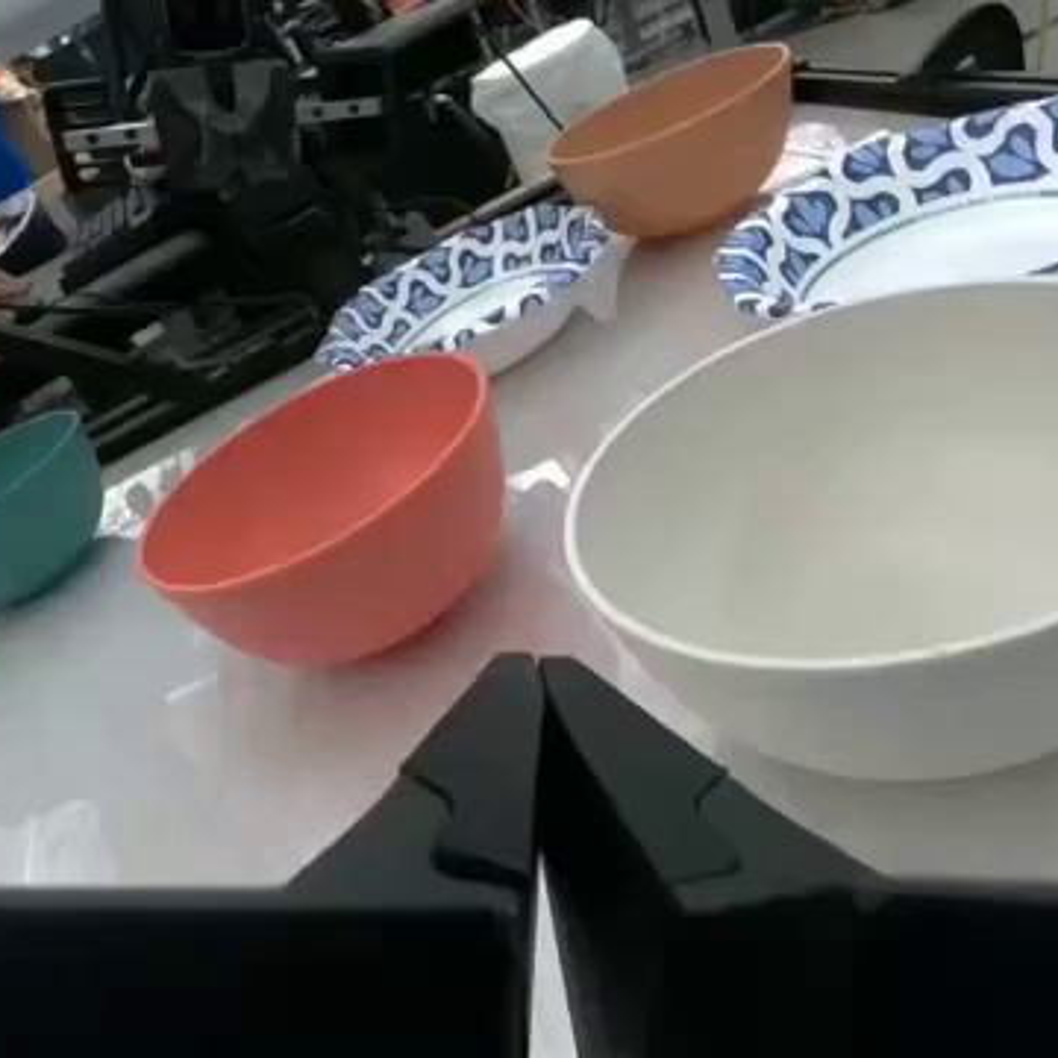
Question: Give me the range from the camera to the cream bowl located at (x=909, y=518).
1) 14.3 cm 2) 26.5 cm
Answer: 2

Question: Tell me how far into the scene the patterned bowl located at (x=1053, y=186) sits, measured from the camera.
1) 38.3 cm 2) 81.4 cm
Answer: 1

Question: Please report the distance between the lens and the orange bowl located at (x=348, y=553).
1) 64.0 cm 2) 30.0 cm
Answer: 2

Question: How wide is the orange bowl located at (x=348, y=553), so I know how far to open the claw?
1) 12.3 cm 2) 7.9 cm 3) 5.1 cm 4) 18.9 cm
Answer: 1

